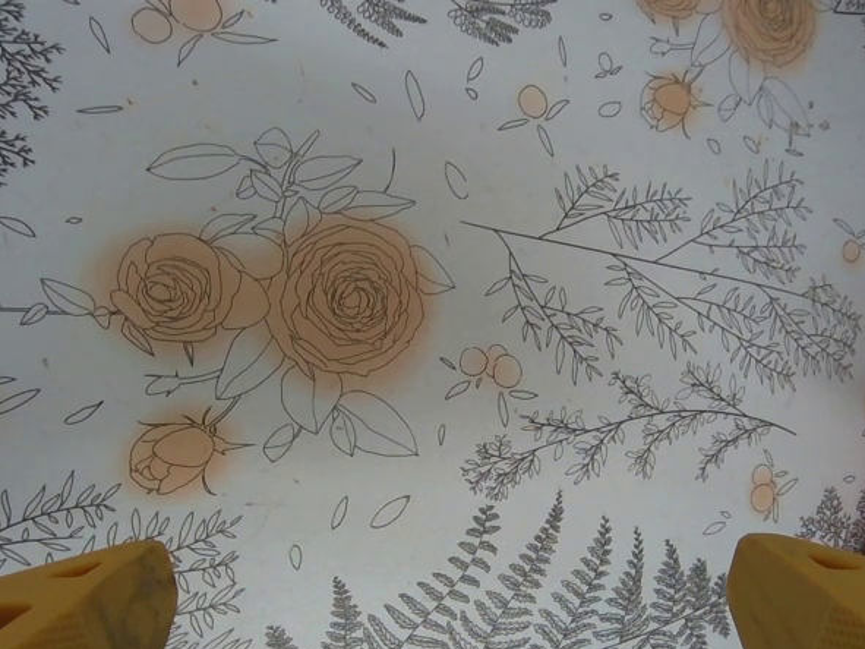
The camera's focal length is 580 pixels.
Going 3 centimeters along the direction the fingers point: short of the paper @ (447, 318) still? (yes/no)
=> yes
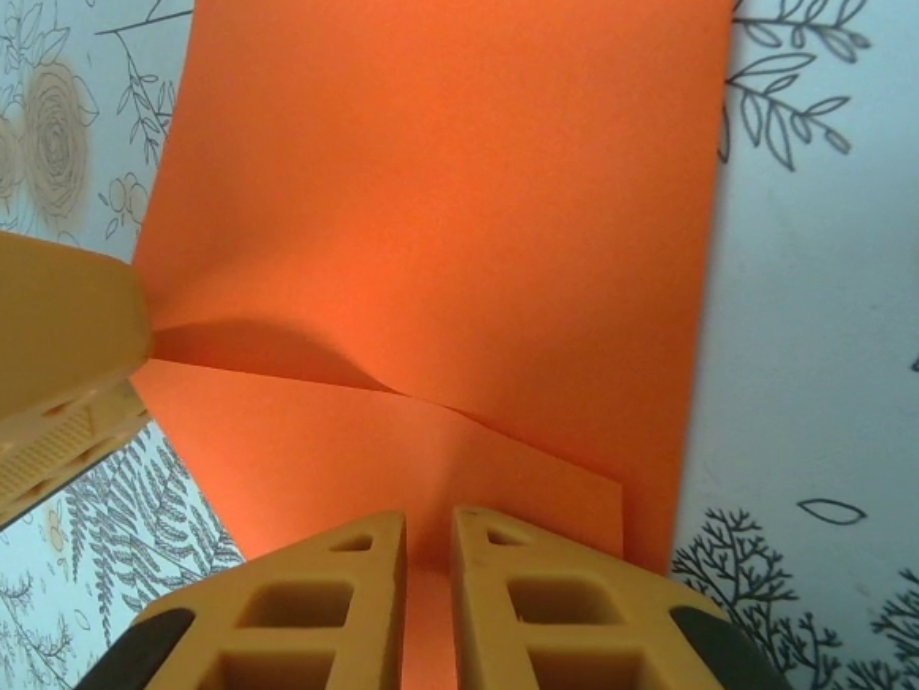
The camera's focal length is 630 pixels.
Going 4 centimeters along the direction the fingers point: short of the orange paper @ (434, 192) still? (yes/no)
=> no
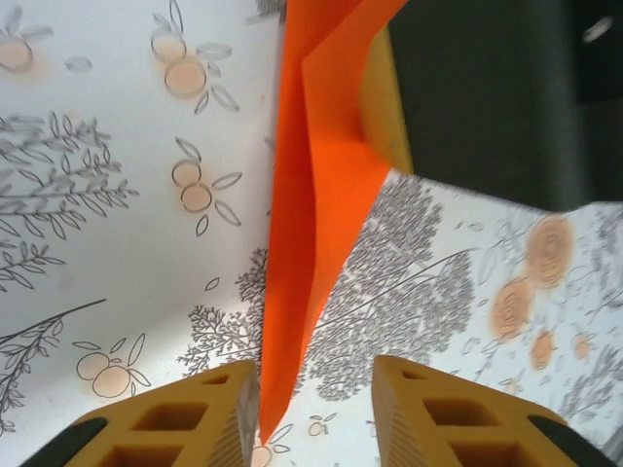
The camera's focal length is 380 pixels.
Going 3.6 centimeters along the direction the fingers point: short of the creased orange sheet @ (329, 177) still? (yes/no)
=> yes
